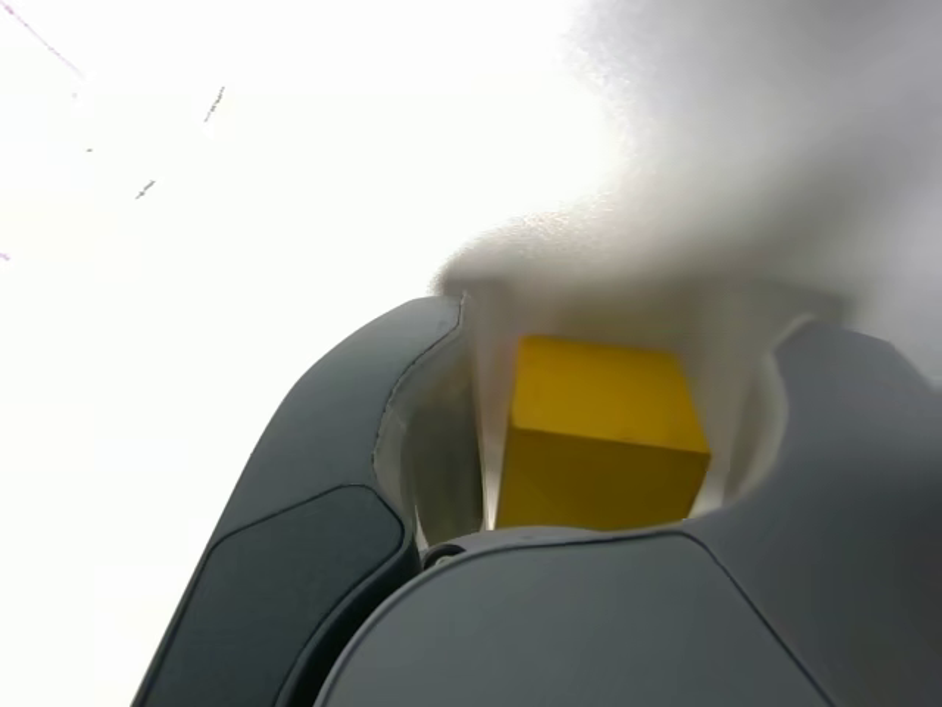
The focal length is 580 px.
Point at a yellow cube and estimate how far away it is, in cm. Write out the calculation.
Location: (607, 452)
Edge pixels: (509, 430), (709, 455)
Size in the image = sqrt((709 - 509)**2 + (455 - 430)**2) = 202 px
True size ~ 4.0 cm
Distance from the camera = focal length * true size / size in the image = 580 * 4.0 / 202 = 11.5 cm
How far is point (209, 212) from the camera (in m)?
0.145
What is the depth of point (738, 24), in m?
0.110
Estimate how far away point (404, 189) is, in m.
0.135
